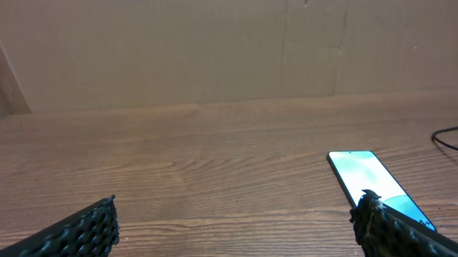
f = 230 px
> What's the approach distance from the fingertips to the phone at pixel (360, 170)? Answer in meters. Roughly is fine.
Estimated 0.22 m.
> side-to-side offset of the phone at pixel (360, 170) from fingertips
Answer in meters. Roughly is fine.
Best guess: 0.20 m right.
